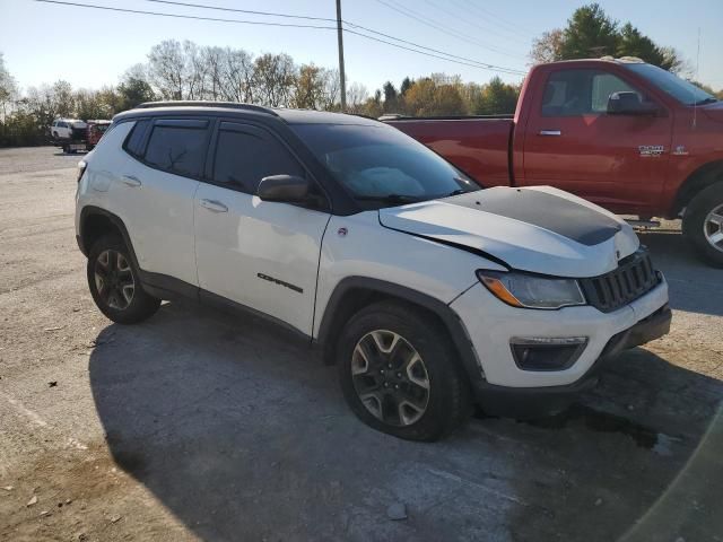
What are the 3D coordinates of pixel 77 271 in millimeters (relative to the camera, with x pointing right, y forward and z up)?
(-3251, 6469, -6)

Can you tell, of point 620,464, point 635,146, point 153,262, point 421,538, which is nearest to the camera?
point 421,538

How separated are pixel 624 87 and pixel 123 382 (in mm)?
5760

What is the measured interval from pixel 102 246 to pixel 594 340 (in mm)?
3858

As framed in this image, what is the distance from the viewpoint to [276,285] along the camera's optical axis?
340 cm

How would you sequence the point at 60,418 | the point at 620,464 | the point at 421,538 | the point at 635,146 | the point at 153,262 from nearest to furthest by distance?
the point at 421,538
the point at 620,464
the point at 60,418
the point at 153,262
the point at 635,146

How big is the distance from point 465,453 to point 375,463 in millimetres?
478

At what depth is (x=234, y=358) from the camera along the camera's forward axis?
13.5ft

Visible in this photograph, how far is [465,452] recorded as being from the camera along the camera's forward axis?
2.95 meters

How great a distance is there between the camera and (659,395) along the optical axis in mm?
3426

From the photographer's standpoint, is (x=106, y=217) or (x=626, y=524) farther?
(x=106, y=217)

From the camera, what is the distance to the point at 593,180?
20.6ft

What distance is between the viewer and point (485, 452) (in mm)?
2941

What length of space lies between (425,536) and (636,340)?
1.48m

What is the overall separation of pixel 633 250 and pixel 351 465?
6.50 ft

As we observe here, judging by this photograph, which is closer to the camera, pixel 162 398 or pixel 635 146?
pixel 162 398

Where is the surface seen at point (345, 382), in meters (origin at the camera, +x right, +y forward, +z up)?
(-0.09, 3.20, -0.63)

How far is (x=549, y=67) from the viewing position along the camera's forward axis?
259 inches

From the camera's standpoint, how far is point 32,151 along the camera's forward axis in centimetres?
3784

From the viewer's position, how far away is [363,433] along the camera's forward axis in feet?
10.3

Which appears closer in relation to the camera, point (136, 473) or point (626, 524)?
point (626, 524)

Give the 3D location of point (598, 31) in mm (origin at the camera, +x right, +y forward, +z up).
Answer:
(22148, 52906, 22465)

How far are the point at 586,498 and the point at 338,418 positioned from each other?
4.51 ft
